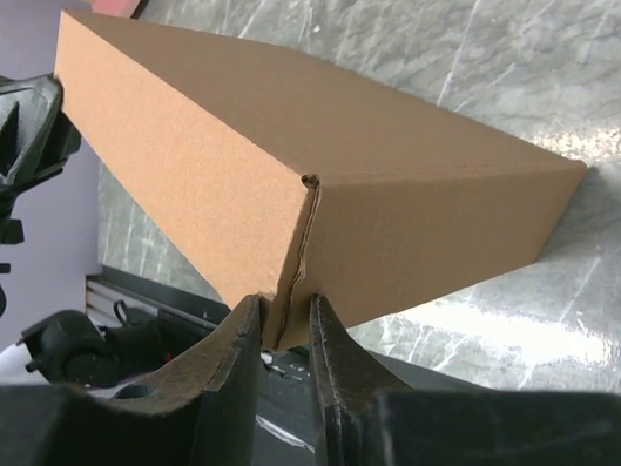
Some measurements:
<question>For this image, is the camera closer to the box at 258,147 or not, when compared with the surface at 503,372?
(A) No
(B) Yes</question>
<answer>B</answer>
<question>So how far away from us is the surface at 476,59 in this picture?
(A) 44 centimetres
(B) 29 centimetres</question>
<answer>B</answer>
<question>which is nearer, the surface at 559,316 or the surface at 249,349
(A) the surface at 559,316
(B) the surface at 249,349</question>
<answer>B</answer>
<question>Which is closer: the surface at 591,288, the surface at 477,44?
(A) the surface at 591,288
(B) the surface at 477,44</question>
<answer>A</answer>
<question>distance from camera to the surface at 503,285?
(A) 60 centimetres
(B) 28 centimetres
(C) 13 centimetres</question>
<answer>B</answer>
